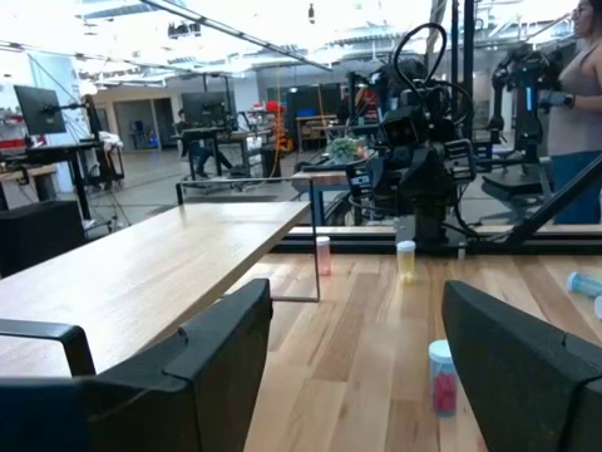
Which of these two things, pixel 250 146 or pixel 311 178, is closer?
pixel 311 178

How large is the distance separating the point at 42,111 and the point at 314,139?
98.09 inches

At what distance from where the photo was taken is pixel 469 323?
8.9cm

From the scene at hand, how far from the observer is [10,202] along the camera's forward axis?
368.2cm

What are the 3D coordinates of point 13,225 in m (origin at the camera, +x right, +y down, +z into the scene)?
(-1.960, -0.004, 2.883)

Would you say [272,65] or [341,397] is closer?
[341,397]

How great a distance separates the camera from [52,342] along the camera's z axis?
0.798 ft

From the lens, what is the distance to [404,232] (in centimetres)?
77.4

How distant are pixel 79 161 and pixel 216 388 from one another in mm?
4675

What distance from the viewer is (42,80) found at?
4.410 m

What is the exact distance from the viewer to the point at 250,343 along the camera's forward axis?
0.083 m

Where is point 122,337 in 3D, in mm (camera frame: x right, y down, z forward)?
(-103, 64, 240)

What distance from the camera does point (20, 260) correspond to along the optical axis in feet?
9.690

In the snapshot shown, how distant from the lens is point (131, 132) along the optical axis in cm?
469.6

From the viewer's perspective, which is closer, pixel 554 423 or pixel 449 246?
pixel 554 423

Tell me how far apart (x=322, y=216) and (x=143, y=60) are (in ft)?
11.580

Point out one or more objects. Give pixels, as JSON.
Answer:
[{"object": "person", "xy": [588, 101]}]

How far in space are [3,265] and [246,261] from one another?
3391 mm
